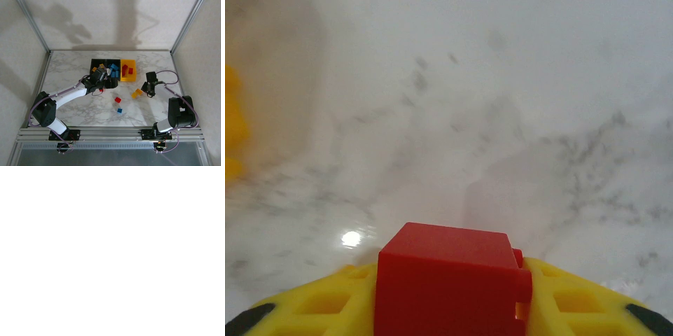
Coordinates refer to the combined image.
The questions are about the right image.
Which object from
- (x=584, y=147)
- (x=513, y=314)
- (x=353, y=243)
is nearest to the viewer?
(x=513, y=314)

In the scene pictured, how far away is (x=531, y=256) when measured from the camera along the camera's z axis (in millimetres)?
127

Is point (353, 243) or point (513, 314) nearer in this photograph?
point (513, 314)

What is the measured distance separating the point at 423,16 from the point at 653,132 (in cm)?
11.6

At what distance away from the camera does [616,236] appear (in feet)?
0.393

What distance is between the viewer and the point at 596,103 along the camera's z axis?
0.119 metres

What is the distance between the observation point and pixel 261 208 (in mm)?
154

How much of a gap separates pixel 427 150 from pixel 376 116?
0.032 metres

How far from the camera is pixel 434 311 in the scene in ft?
0.238

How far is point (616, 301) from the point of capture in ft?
0.212

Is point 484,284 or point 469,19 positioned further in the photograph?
point 469,19

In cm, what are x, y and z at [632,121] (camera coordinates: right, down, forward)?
(7.8, -2.1, 11.7)

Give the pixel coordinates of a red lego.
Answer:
(448, 269)

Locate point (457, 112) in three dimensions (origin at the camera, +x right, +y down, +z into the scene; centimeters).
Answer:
(0.4, -2.7, 13.1)

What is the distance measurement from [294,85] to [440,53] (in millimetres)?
81

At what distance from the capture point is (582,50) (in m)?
0.119

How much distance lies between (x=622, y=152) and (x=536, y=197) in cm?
4.1

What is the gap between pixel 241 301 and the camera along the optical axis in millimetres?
160
